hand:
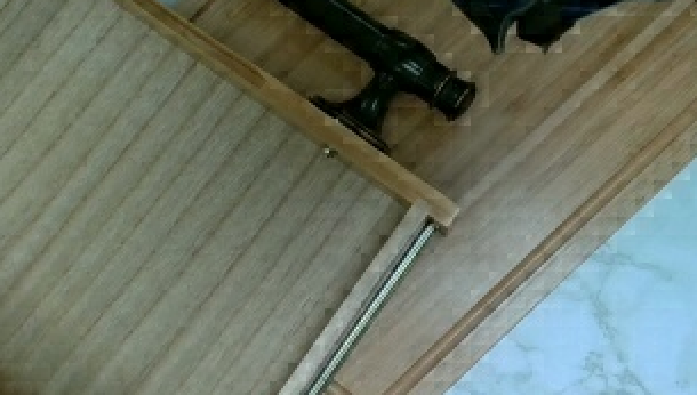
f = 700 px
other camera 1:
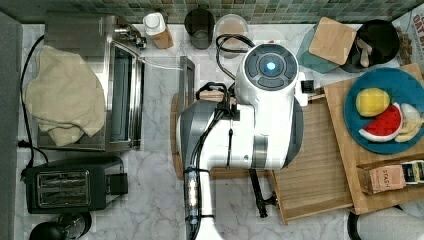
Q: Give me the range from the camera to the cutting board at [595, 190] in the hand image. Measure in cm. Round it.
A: 42 centimetres
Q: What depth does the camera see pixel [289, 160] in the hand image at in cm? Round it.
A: 43 centimetres
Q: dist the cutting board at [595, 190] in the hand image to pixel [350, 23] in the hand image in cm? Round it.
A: 18 centimetres
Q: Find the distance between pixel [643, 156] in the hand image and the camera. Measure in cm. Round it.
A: 41 centimetres
